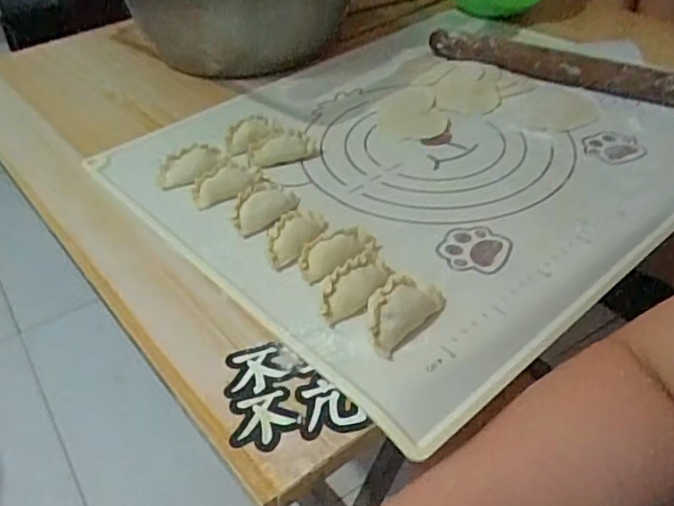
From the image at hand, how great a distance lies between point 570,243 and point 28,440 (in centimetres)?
90.8

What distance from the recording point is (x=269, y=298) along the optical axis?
410 mm

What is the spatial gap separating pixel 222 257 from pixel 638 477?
11.21 inches

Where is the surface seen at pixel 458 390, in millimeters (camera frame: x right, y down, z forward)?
(68, 77, 352)

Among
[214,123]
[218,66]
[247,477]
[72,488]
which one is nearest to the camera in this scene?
[247,477]

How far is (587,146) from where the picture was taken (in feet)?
1.75

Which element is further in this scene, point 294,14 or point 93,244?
point 294,14

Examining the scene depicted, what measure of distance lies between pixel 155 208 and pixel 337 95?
0.777ft

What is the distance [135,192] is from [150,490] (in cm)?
51.0

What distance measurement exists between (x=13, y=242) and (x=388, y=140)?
963 millimetres

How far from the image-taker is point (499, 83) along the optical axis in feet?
2.04

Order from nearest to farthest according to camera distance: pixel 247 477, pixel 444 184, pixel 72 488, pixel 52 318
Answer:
pixel 247 477, pixel 444 184, pixel 72 488, pixel 52 318

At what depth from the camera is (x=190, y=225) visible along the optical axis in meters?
0.47

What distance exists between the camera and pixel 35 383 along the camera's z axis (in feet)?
3.46

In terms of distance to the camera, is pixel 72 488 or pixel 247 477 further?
pixel 72 488

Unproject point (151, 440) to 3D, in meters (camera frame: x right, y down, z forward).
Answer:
(-0.255, 0.258, 0.868)

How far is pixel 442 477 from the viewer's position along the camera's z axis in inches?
12.47

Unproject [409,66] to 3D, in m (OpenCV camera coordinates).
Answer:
(0.076, -0.197, 0.668)

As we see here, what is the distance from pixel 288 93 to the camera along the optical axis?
25.72 inches

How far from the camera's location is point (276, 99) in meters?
0.65

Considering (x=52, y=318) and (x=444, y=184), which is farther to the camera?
(x=52, y=318)

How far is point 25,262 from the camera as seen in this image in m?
1.18

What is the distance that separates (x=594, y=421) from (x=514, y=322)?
0.08 m
